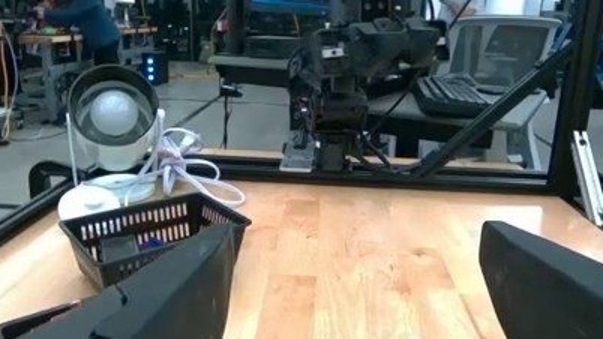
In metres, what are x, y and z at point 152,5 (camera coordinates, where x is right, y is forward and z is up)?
(-1.610, 5.201, 1.775)

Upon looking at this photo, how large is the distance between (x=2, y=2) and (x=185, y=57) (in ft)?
6.323

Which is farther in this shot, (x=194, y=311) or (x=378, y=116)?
(x=378, y=116)

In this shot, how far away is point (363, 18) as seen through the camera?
0.607 metres

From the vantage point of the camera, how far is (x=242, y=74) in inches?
49.42

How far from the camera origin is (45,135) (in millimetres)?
4183

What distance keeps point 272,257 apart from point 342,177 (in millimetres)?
264

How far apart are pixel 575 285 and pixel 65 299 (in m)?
0.466

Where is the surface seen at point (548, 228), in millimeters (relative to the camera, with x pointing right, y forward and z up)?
(325, 634, -78)

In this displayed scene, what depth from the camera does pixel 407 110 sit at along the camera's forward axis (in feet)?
3.466

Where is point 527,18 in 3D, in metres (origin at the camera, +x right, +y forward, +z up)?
(0.811, 1.703, 0.541)

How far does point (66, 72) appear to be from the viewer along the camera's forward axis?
170.22 inches

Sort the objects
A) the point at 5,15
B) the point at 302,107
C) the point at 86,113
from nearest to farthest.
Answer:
the point at 86,113 < the point at 302,107 < the point at 5,15

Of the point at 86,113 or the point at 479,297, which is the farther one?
the point at 86,113

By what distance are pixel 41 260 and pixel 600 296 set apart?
21.80 inches

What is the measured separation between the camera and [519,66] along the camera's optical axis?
1764 mm

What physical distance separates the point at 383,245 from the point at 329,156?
0.762ft

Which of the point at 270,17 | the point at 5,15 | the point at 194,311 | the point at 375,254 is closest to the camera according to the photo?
the point at 194,311

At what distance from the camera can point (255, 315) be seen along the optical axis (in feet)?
1.424

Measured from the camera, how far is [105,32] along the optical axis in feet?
12.779

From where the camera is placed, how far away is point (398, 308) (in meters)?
0.453

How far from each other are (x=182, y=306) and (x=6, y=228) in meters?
0.586
